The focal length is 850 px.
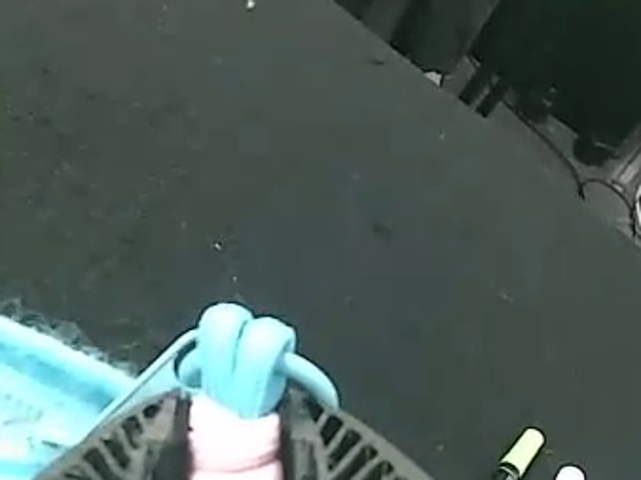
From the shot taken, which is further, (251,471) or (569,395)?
(569,395)

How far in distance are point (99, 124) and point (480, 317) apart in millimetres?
192

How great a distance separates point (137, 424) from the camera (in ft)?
0.411

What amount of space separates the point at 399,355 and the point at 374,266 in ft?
0.144

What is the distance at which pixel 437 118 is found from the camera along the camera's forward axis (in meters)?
0.450

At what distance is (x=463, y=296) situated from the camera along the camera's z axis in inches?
15.60

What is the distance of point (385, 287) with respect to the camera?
15.10 inches

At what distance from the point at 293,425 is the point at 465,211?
31.0cm

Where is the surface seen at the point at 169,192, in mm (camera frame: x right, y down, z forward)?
(-65, -20, 370)

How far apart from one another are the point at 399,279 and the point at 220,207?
3.42 inches

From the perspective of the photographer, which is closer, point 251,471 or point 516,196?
point 251,471

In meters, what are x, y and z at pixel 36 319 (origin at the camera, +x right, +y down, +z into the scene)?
(-0.106, 0.030, 0.319)

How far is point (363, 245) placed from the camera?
1.284 ft

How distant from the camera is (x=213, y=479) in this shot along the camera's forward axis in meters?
0.127

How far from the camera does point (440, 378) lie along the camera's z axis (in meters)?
0.369

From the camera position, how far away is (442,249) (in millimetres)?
407

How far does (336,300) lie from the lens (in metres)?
0.371

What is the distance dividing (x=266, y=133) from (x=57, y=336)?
0.143m

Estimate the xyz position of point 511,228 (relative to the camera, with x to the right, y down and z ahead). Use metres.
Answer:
(0.095, -0.006, 0.429)

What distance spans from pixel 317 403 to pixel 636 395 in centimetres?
31.2

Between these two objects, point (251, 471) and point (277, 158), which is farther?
point (277, 158)
